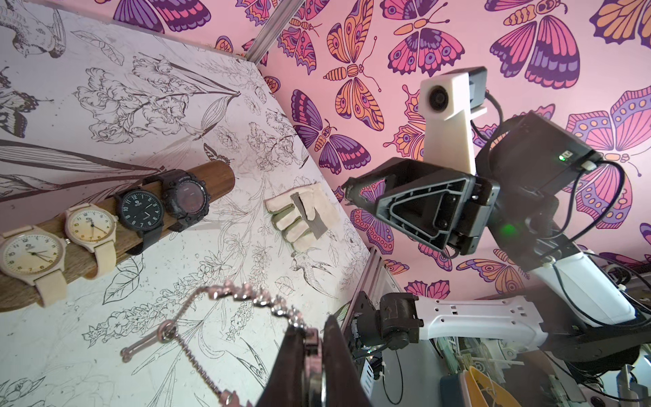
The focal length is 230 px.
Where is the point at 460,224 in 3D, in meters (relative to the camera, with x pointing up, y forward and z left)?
(-0.021, 0.207, -0.133)

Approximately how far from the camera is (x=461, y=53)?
0.537 metres

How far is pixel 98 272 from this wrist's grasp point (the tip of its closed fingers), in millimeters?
223

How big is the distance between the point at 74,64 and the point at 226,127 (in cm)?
24.1

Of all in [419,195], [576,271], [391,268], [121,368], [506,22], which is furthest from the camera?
[391,268]

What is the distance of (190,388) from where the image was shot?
0.271 m

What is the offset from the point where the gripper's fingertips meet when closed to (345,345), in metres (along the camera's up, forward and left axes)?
(0.005, -0.019, -0.010)

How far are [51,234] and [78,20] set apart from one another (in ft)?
1.303

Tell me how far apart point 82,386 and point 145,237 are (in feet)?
0.451

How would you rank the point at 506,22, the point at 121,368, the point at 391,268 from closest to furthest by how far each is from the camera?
the point at 121,368 < the point at 506,22 < the point at 391,268

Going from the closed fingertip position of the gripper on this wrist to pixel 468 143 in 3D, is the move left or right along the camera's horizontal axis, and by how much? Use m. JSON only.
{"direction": "right", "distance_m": 0.132}

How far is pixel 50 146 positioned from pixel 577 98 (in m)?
0.899

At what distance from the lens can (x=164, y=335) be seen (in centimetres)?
26.8

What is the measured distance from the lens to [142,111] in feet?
1.256

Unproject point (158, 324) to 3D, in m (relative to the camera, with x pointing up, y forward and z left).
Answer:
(-0.141, 0.276, 0.189)

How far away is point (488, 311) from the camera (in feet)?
1.383

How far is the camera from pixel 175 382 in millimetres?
264

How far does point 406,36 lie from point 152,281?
712mm

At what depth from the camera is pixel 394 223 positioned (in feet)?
0.632

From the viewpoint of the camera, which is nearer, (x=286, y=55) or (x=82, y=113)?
(x=82, y=113)

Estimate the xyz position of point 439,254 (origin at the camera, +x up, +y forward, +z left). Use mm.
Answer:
(-161, 708, -389)

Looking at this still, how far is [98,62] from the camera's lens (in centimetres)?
36.1

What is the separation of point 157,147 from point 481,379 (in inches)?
39.89

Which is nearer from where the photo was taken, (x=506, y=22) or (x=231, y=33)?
(x=506, y=22)

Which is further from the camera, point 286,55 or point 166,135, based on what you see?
point 286,55

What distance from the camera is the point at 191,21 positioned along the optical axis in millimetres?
539

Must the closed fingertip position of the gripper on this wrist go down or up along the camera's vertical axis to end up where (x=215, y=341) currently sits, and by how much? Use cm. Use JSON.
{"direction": "down", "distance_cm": 13.1}
